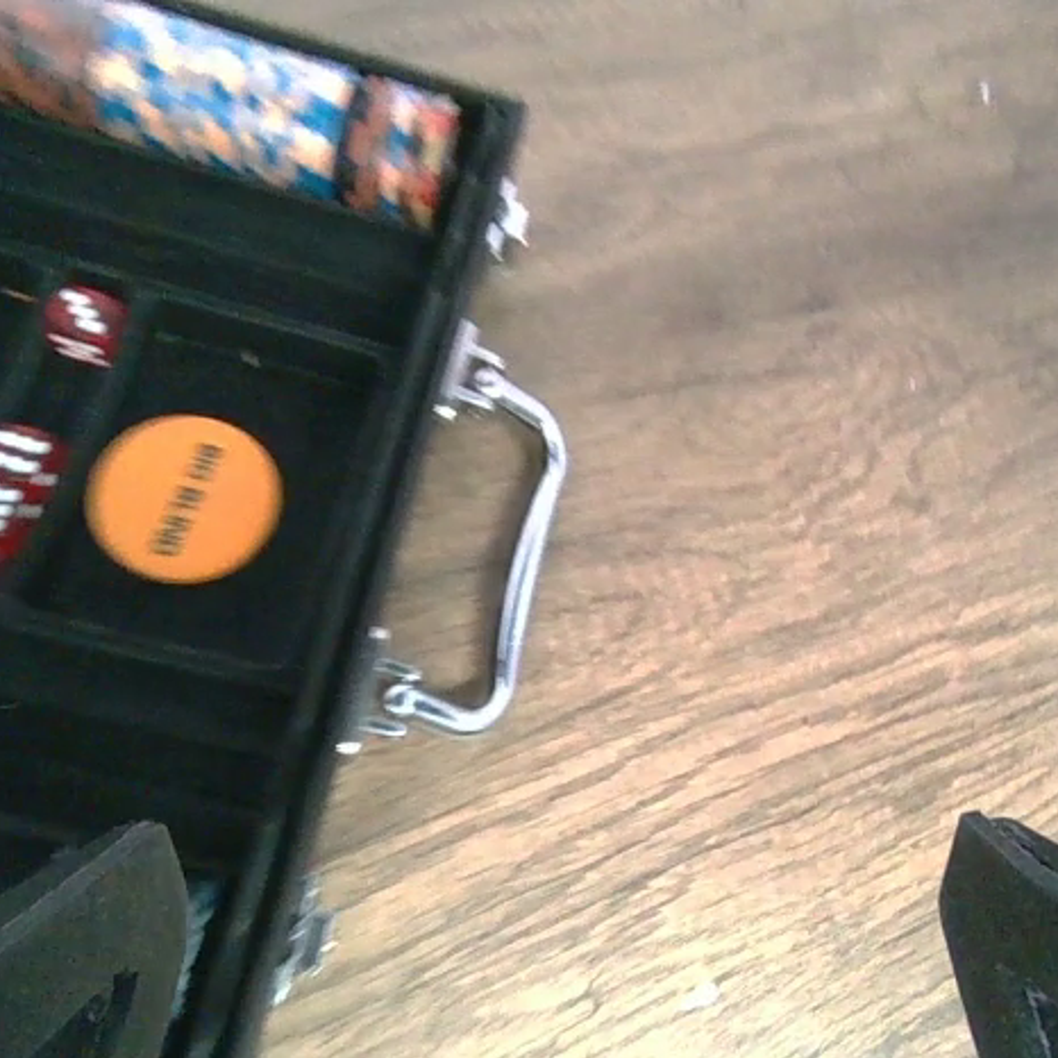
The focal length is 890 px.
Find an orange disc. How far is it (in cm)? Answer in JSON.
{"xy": [182, 493], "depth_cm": 24.4}
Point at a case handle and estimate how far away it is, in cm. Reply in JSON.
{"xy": [486, 391], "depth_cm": 25.7}
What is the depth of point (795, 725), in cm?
26.6
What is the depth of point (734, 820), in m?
0.252
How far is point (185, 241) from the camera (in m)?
0.269
